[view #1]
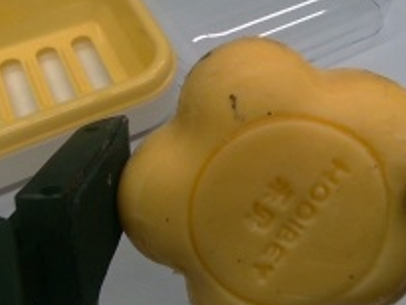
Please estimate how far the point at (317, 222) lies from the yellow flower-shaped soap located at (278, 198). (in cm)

0.9cm

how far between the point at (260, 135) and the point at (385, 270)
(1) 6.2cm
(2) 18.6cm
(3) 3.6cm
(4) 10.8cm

3

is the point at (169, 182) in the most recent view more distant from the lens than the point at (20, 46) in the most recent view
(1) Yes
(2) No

2

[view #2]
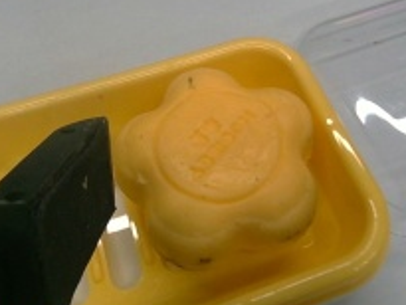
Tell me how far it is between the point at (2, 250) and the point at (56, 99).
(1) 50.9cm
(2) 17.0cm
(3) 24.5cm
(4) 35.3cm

2

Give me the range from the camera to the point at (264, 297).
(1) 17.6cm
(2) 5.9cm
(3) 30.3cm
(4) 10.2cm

1

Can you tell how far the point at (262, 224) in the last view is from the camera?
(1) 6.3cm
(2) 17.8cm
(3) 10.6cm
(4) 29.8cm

2

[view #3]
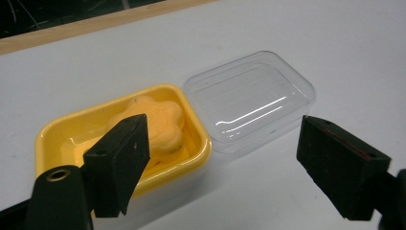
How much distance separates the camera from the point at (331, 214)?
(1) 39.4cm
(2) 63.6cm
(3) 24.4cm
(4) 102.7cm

3

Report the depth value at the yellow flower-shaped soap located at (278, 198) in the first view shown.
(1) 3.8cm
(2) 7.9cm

2

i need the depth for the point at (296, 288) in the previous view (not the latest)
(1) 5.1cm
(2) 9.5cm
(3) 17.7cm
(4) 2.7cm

3

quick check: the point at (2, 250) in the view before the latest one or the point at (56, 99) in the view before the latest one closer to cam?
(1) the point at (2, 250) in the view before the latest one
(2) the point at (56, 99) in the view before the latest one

1

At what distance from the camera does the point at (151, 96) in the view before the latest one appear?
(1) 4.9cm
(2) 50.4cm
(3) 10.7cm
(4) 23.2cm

4

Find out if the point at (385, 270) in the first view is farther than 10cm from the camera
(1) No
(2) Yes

1

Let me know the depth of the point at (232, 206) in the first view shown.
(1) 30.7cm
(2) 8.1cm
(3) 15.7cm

2

